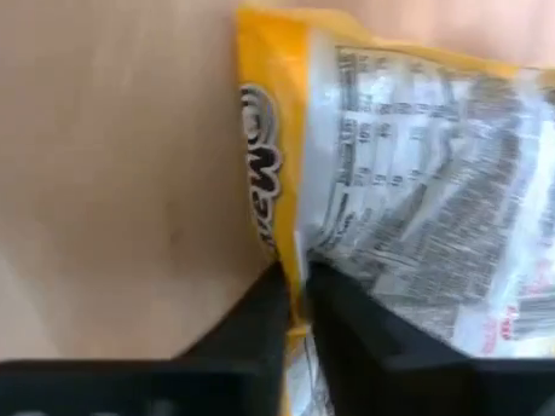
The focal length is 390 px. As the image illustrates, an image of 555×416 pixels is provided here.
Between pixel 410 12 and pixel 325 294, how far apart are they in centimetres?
7.6

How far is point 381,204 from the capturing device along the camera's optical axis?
3.61 inches

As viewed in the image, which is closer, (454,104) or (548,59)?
(454,104)

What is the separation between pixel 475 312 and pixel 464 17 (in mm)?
83

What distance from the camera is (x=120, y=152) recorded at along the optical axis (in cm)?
8.4

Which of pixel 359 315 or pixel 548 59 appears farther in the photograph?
pixel 548 59

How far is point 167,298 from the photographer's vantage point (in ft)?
0.34

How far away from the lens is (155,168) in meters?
0.09

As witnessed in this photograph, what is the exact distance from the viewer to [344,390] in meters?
0.08

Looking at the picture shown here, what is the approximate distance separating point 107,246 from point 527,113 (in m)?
0.10

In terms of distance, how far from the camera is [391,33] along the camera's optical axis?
104 millimetres

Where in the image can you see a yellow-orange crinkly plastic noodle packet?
(426, 219)

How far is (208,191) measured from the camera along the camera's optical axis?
0.10 meters

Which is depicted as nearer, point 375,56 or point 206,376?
point 206,376

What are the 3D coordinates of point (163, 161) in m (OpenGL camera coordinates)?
(-0.026, 0.011, -0.089)

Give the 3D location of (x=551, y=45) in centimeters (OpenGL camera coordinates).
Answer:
(9.1, 5.4, -13.3)

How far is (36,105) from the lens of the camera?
0.242 ft

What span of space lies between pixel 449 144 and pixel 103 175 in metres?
0.08
